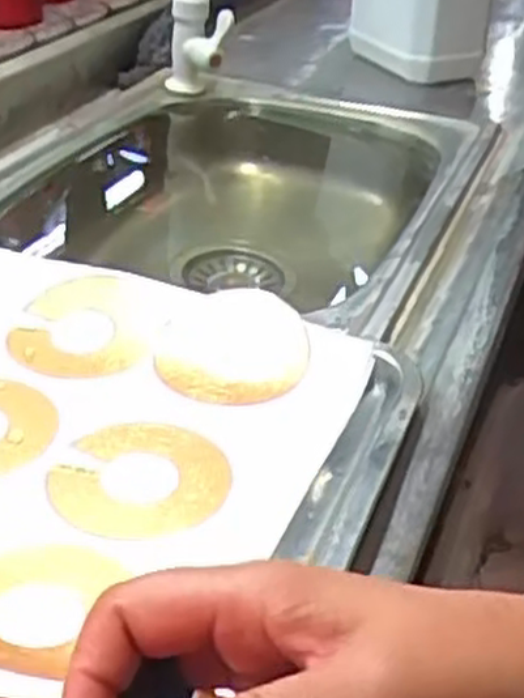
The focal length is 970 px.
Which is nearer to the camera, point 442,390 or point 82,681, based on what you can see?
point 82,681

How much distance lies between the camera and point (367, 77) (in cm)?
103.1

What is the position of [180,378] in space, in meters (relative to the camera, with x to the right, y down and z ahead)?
(-0.042, 0.015, 0.505)

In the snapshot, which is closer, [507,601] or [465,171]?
[507,601]

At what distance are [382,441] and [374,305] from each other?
0.161 metres

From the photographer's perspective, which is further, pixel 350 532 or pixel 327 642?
pixel 350 532

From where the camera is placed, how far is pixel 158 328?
548 millimetres

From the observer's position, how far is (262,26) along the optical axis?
1.208m

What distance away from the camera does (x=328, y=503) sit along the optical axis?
0.440m

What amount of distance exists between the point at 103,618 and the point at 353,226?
611 mm

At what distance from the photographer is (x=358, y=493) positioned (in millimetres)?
424

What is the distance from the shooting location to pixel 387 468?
44.0cm

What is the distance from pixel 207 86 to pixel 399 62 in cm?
22.1

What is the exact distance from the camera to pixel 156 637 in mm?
259

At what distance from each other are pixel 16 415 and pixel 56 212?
1885 mm

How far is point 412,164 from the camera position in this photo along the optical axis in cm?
91.0

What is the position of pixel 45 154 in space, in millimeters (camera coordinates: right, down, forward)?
(-177, -159, 793)

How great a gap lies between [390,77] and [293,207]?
278 mm

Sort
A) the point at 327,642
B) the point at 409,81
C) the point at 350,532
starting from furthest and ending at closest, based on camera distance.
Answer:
the point at 409,81, the point at 350,532, the point at 327,642

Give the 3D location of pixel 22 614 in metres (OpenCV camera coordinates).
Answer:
(-0.092, 0.103, 0.376)

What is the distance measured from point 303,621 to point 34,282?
1.233ft

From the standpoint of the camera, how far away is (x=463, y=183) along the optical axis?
779 millimetres

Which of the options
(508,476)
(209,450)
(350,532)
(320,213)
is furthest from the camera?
(508,476)
